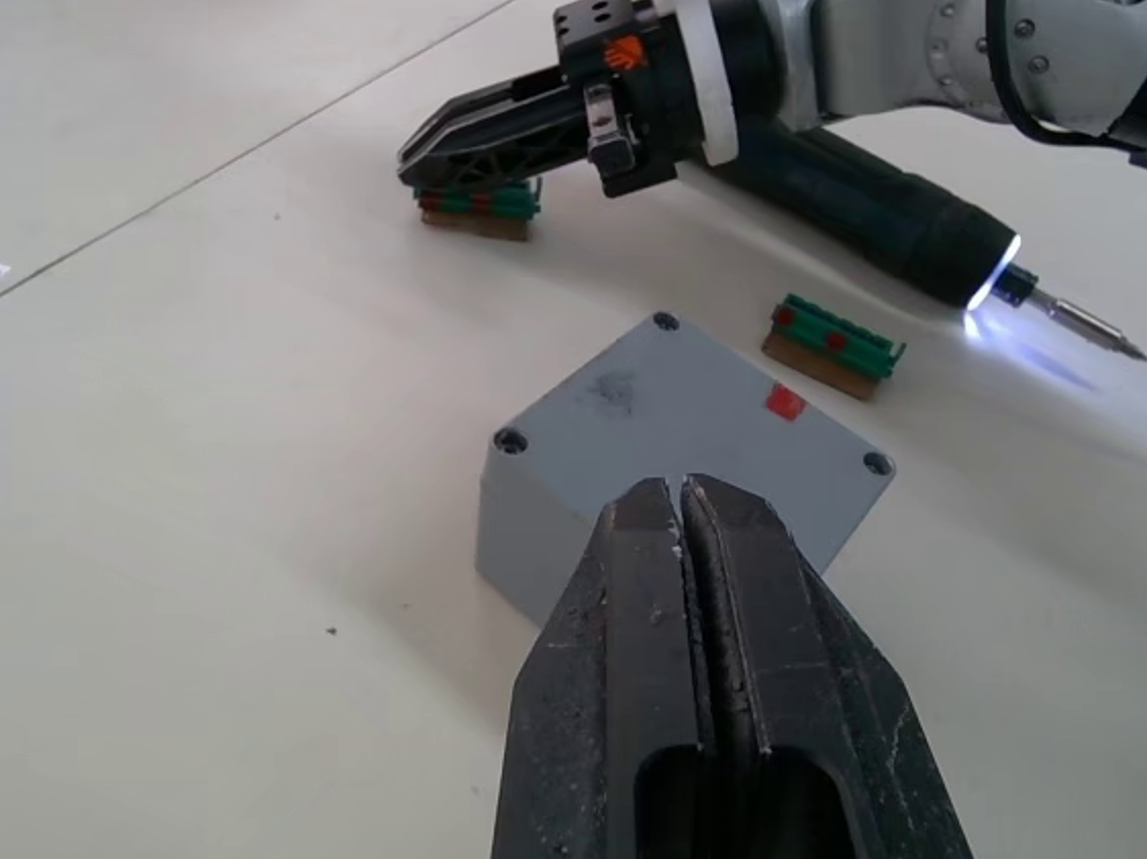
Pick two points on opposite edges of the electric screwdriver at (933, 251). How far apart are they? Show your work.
Physical span ≈ 4.1 cm
Edges: (915, 286), (963, 198)
Span in the image = √((963 − 915)² + (286 − 198)²) = 100 px
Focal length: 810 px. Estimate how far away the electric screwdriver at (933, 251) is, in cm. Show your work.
Depth = focal length × physical span / span in the image = 810 × 4.1 / 100 = 33.2 cm
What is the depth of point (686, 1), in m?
0.253
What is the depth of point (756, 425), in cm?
20.5
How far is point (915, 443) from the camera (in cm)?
29.4
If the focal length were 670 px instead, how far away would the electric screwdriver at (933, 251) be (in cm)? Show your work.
Depth = focal length × physical span / span in the image = 670 × 4.1 / 100 = 27.5 cm
